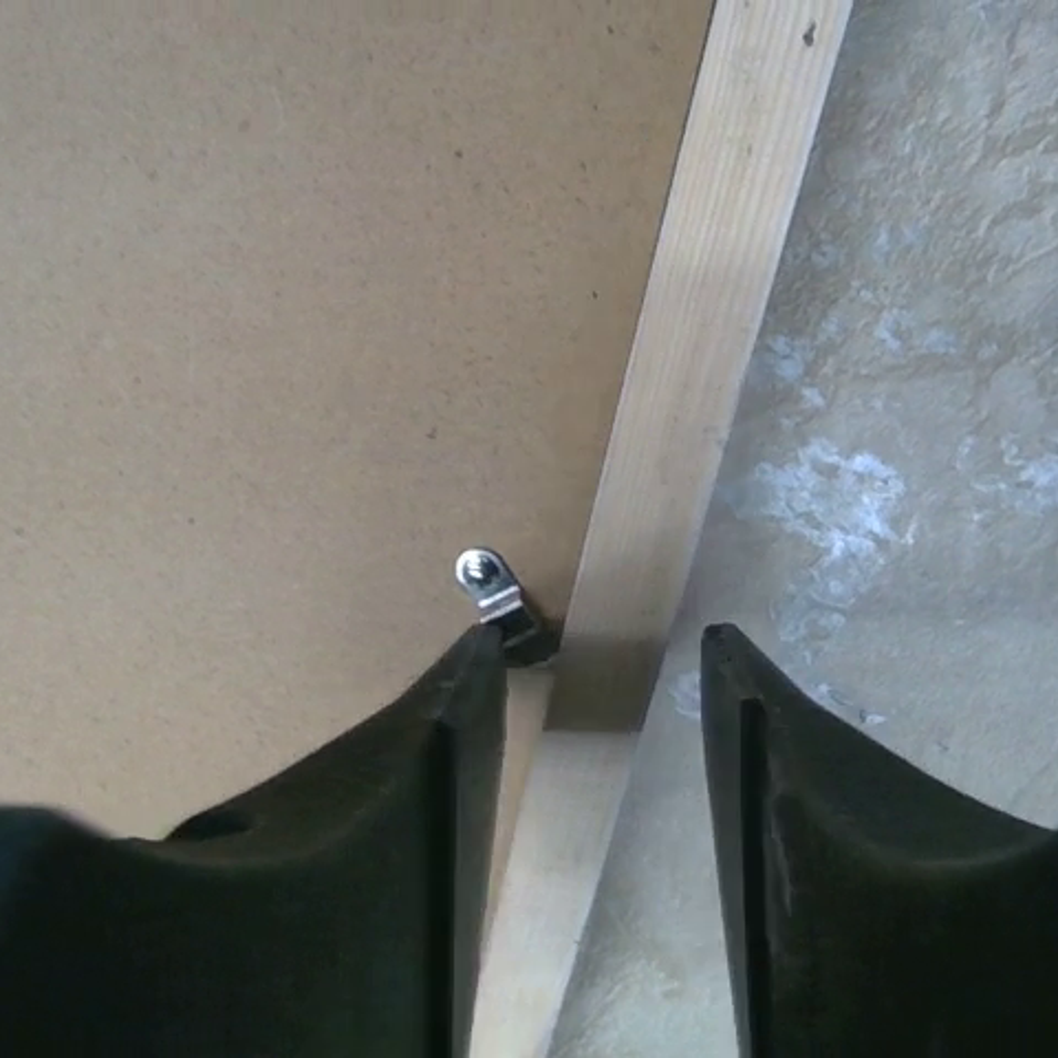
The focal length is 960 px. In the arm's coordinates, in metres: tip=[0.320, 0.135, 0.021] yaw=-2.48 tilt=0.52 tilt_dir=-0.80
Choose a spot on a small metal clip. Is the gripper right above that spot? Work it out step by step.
Small metal clip: pixel (481, 571)
Spot straight below the gripper: (602, 642)
Error right in the picture ≈ -0.020 m
Error up in the picture ≈ 0.008 m
Picture right, in the arm's axes = (cos(yaw), sin(yaw)) = (cos(-2.48), sin(-2.48)) = (-0.789, -0.614)
Picture up, in the arm's axes = (-sin(yaw), cos(yaw)) = (0.614, -0.789)
Move = error right · picture right + error up · picture up = -0.020 · (-0.789, -0.614) + 0.008 · (0.614, -0.789) = (0.021, 0.006) m
Goal = tip + move = (0.320, 0.135) + (0.021, 0.006) = (0.341, 0.141) m
Length of the move = √(0.021² + 0.006²) = 0.022 m
Lined up (within 0.02 m)? 0.022 ≥ 0.02, so no
